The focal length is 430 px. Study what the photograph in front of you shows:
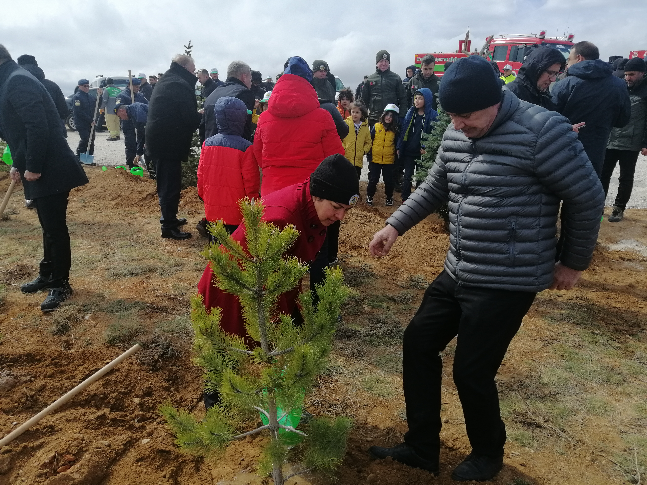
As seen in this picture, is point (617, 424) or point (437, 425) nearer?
point (437, 425)

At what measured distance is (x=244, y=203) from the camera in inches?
58.3

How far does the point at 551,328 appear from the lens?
146 inches

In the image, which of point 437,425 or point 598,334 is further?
point 598,334

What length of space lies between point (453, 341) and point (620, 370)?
45.8 inches

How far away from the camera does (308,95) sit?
349cm

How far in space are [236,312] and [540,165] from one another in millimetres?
1483

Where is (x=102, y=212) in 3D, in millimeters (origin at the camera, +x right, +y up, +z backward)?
(-3726, 499, -7293)

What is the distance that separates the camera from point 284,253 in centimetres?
189

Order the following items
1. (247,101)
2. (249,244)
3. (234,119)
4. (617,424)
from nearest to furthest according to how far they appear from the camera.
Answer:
(249,244), (617,424), (234,119), (247,101)

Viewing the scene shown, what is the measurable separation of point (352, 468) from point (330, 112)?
2.99 m

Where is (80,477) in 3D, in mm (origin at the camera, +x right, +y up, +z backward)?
(-1148, -1108, -2041)

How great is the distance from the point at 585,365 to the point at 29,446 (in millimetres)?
3561

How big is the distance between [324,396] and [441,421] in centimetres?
72

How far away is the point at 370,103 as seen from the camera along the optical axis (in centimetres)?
842

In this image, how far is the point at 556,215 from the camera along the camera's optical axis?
184 centimetres

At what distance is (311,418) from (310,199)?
3.25 ft

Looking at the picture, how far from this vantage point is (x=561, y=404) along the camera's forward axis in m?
2.72

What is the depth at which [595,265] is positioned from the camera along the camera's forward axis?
5.12 meters

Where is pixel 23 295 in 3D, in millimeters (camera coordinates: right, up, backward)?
(-2788, -498, -4027)

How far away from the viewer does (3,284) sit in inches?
169

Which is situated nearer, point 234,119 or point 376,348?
point 376,348

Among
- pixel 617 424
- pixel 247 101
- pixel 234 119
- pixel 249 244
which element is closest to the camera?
pixel 249 244
